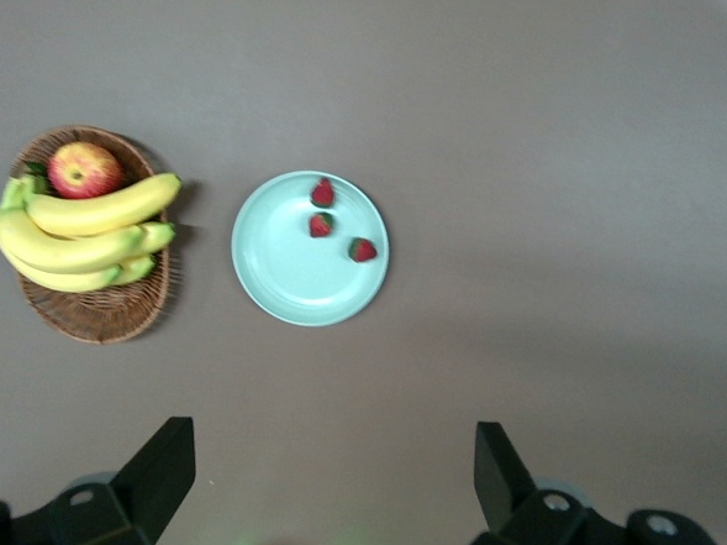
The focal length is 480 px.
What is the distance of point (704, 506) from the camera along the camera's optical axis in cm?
69.0

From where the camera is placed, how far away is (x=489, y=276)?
2.091ft

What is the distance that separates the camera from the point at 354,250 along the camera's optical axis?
0.609m

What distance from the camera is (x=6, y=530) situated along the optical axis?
99mm

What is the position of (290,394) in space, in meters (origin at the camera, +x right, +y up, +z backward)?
(-0.103, -0.173, -0.678)

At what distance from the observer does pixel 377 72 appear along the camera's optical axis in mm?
594

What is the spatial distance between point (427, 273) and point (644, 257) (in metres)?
0.287

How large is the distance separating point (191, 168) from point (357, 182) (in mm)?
217

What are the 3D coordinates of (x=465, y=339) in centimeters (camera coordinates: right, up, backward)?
(14.0, -9.1, -65.4)

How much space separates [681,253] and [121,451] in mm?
833

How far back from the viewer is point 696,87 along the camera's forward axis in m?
0.586

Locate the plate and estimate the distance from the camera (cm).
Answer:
(291, 273), 64.0 cm

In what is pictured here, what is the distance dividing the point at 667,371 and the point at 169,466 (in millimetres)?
710

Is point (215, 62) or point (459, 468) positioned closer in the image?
point (215, 62)

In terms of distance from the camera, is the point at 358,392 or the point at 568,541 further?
the point at 358,392

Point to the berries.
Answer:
(324, 194)

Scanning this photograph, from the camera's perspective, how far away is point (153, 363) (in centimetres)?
67.6

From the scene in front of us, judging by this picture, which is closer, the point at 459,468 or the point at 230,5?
the point at 230,5

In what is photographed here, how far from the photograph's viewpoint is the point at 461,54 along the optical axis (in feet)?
1.926
